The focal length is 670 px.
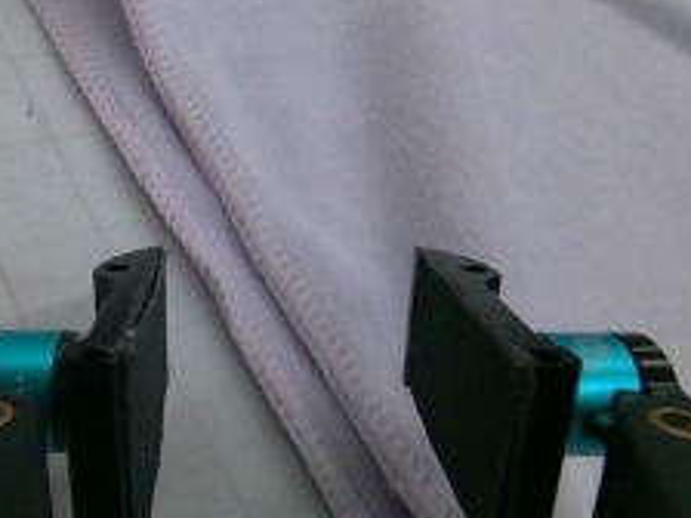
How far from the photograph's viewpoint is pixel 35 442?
60 millimetres

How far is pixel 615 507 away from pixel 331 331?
51 mm

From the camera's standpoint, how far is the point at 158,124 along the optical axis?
5.67 inches

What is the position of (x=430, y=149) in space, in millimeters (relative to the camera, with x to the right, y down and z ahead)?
(21, -28, 178)

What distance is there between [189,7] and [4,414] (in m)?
0.130

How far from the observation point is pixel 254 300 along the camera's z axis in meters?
0.121

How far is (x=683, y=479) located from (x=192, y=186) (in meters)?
0.101

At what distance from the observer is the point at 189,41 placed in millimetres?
159

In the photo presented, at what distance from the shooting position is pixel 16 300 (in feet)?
0.350

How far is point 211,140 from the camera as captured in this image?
5.39 inches

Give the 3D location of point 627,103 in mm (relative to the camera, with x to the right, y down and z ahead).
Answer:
(98, -55, 260)

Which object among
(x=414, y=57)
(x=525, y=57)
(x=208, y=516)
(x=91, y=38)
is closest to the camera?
(x=208, y=516)

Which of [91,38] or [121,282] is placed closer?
[121,282]

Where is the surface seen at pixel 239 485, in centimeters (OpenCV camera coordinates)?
(-1.8, 3.8, 10.9)

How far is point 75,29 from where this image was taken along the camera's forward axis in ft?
0.490

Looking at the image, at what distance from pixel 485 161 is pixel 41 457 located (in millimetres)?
150

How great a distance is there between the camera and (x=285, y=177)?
0.146 m

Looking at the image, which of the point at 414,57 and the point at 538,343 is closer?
the point at 538,343

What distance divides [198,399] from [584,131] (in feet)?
0.558

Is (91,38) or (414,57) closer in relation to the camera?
(91,38)

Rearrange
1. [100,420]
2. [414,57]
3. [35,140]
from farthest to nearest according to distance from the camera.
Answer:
[414,57]
[35,140]
[100,420]

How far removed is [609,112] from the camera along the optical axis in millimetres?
249

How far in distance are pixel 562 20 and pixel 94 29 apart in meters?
0.189
